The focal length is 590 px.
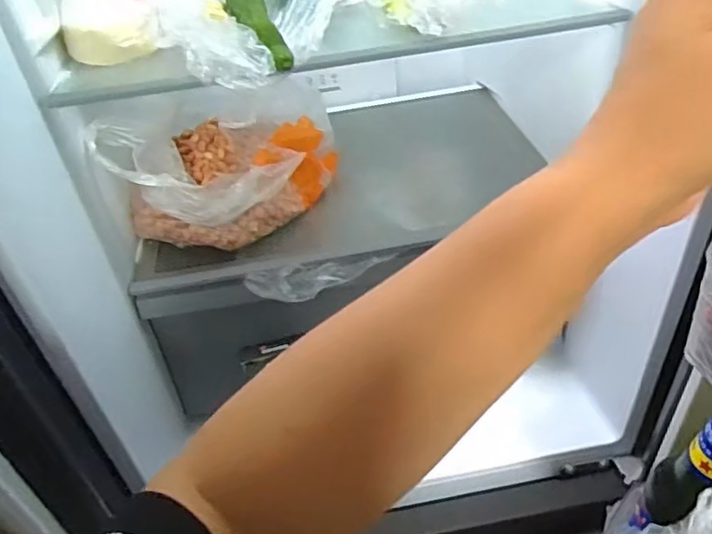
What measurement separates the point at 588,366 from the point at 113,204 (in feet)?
1.933

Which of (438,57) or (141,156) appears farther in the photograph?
(438,57)

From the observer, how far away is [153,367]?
654 mm

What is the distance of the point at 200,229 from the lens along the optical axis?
634mm

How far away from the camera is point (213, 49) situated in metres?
0.454

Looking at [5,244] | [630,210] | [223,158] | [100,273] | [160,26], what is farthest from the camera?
[223,158]

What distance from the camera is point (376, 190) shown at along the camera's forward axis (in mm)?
802

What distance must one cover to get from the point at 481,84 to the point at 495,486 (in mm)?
579

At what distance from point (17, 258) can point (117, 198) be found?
0.759 ft

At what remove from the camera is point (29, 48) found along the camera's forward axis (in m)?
0.496

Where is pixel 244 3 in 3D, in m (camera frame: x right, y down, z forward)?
(-0.100, -0.236, 0.531)

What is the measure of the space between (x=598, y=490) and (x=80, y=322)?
23.73 inches

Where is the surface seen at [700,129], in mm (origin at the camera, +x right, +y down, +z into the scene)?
(110, -44, 189)

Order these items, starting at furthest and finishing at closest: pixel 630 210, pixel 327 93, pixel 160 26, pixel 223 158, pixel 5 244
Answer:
1. pixel 327 93
2. pixel 223 158
3. pixel 160 26
4. pixel 5 244
5. pixel 630 210

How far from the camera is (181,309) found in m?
0.667

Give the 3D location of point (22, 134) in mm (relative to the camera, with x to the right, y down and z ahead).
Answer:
(-258, -102, 458)

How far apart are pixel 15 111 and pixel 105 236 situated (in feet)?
0.496

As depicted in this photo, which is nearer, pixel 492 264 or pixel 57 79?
pixel 492 264

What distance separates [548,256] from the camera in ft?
0.704

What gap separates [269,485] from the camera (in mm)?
232

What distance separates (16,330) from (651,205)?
0.417 metres

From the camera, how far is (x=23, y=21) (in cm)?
49.3

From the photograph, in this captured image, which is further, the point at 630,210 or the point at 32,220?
the point at 32,220
